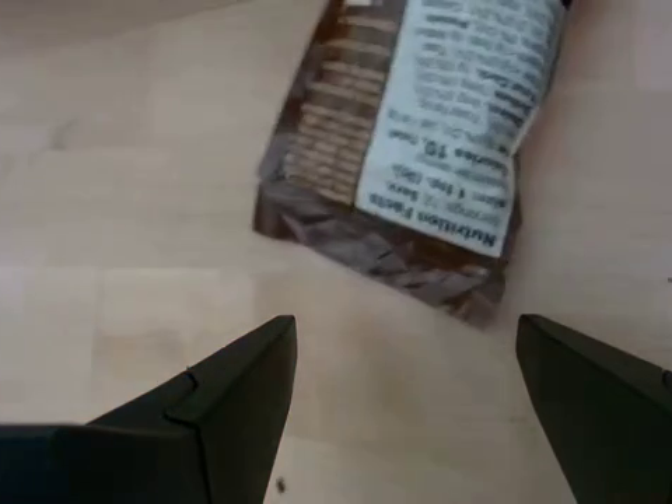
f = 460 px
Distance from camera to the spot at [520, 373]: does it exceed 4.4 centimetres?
yes
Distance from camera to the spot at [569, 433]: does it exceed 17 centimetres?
no
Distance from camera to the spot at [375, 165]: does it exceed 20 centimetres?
no
